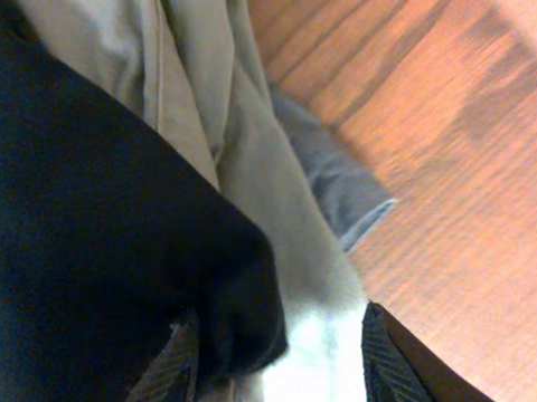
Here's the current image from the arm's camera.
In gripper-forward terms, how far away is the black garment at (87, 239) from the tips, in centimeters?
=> 2.9
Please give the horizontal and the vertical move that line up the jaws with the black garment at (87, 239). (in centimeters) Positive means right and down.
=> -6.3, -1.1
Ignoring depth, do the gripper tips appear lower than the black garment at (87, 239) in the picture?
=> yes
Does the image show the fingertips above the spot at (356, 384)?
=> yes
